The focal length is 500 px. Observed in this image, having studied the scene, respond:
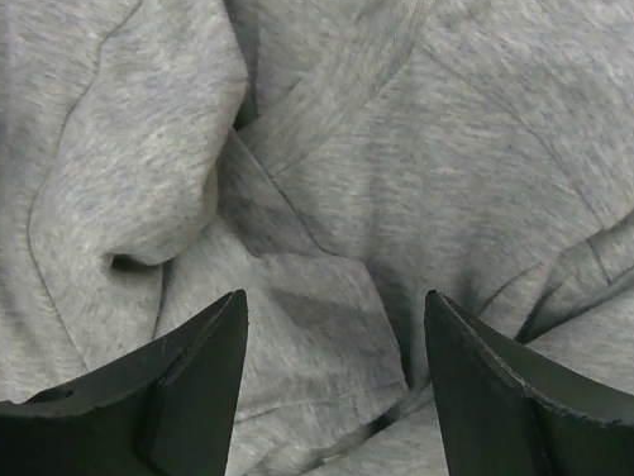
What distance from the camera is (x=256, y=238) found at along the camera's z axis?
0.550 feet

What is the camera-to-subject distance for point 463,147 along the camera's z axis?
0.139 metres

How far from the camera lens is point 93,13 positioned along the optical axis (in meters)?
0.165

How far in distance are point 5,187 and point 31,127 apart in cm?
3.7

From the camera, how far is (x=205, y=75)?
5.74 inches

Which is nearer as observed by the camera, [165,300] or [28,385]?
[165,300]

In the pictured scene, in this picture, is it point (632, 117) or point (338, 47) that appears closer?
point (632, 117)

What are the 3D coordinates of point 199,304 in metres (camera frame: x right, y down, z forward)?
(-0.040, 0.023, 0.171)

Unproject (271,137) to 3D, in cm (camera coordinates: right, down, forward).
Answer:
(-1.5, -3.3, 16.3)

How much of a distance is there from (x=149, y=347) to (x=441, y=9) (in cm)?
11.1

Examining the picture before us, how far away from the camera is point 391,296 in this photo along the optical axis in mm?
162

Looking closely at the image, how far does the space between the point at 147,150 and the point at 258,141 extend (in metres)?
0.037

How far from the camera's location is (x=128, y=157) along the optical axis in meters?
0.144

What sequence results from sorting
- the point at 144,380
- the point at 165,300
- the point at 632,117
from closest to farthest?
the point at 144,380
the point at 632,117
the point at 165,300

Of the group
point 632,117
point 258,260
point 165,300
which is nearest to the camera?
point 632,117

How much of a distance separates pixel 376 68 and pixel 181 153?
0.203 feet

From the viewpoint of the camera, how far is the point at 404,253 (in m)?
0.155

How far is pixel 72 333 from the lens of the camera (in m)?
0.194

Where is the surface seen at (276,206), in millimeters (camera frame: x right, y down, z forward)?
(-13, -10, 167)

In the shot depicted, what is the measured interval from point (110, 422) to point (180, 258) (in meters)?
0.115

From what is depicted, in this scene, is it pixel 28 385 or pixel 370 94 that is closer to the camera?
pixel 370 94

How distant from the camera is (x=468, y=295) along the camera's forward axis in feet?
0.494

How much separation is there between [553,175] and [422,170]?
0.117 ft
